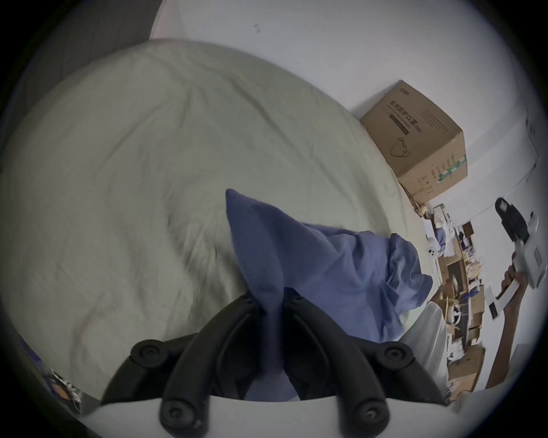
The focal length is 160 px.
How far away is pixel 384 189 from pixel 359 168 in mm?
146

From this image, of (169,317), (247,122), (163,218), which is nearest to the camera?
(169,317)

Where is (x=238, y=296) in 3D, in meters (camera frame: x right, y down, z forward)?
(-0.028, 0.060, 0.117)

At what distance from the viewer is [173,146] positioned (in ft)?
0.468

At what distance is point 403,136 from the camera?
0.648 metres

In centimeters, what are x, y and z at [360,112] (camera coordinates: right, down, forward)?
(63.5, -79.1, 91.9)

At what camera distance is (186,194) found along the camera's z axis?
132mm

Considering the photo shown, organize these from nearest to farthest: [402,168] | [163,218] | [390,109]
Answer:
1. [163,218]
2. [402,168]
3. [390,109]

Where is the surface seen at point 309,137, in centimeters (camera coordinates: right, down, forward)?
(7.2, -16.9, 30.0)

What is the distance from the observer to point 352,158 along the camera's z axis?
1.256 feet

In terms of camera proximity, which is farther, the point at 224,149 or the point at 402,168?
the point at 402,168

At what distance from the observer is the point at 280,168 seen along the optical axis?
21.0cm

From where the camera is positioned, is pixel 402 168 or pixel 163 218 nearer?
pixel 163 218

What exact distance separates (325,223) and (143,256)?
7.92 inches

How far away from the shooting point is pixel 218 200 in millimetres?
145

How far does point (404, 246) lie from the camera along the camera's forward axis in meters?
0.233

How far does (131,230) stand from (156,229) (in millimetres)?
22

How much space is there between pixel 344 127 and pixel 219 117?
52.1cm

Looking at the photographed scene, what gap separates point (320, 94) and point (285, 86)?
39.2cm

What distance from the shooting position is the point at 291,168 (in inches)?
8.67

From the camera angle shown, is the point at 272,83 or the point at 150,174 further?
the point at 272,83

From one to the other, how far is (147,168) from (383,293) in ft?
1.092

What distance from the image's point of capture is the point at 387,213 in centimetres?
35.7
